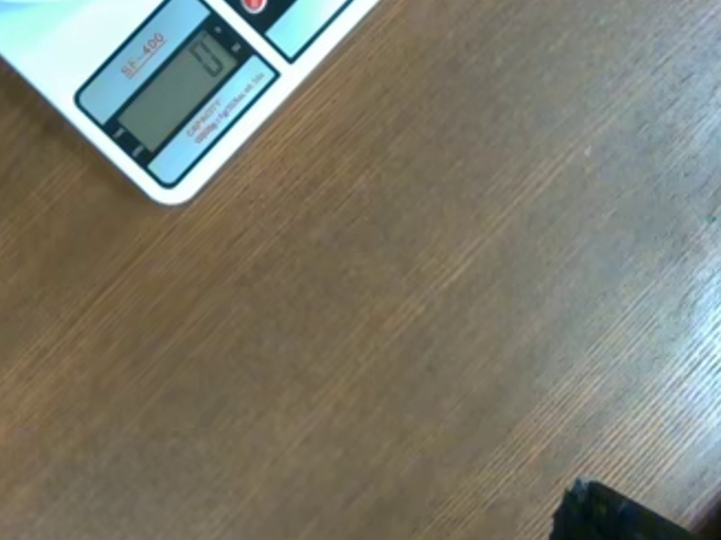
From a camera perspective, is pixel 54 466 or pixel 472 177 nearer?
pixel 54 466

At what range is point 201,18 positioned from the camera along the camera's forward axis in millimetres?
287

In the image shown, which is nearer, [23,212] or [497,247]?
[23,212]

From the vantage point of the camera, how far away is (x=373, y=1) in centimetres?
30.9

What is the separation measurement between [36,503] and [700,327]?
0.293 metres

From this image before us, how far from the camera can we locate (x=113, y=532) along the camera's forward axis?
0.290m

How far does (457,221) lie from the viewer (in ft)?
1.050

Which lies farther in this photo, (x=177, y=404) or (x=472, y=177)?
(x=472, y=177)

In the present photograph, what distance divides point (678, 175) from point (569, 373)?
0.322 ft

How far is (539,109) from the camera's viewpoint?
0.328m

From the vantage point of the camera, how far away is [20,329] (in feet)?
0.946

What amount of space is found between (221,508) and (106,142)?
0.161m

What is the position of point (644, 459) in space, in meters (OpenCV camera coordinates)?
(0.117, 0.080, 0.327)

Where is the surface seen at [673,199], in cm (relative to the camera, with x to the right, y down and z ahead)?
(13.2, -3.1, 33.5)

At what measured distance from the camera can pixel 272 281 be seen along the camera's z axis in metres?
0.306

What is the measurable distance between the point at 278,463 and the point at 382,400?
0.052 metres

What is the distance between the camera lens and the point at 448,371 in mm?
316

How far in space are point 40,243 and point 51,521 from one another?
119 mm

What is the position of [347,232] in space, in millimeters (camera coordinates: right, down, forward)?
(-7, -16, 312)

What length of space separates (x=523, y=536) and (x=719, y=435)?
9.4 centimetres

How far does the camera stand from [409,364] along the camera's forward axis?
1.028 ft
